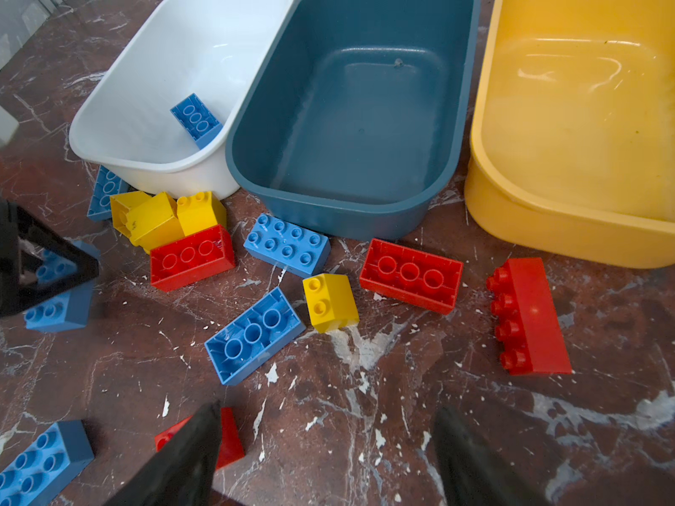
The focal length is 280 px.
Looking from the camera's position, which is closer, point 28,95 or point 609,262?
point 609,262

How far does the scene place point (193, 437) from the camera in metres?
0.07

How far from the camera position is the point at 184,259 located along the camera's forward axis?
22.9 cm

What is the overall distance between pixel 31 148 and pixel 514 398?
0.57 metres

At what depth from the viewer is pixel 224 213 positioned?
26.3cm

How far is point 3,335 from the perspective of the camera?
245mm

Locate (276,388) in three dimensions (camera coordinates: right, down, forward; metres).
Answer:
(-0.044, 0.091, 0.202)

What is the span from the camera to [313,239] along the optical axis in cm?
22.3

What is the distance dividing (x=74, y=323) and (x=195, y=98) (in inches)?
9.04

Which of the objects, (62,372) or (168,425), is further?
(62,372)

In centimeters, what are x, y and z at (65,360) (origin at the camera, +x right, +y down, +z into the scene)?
(-23.1, 8.5, 22.8)

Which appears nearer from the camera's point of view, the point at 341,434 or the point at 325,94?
the point at 341,434

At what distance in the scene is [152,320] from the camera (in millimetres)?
234

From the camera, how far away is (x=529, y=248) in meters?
0.22

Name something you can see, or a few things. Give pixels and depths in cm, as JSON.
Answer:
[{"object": "red oblong brick", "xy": [191, 259], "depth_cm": 22.6}, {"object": "blue oblong brick", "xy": [286, 245], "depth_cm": 22.4}, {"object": "white container", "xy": [139, 87], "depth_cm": 29.2}, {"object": "teal container", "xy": [366, 130], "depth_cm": 28.0}, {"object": "yellow container", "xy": [587, 130], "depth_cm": 25.1}]

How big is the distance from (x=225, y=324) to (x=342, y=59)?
29.1 cm

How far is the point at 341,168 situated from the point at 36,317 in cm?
27.1

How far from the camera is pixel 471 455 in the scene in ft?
0.24
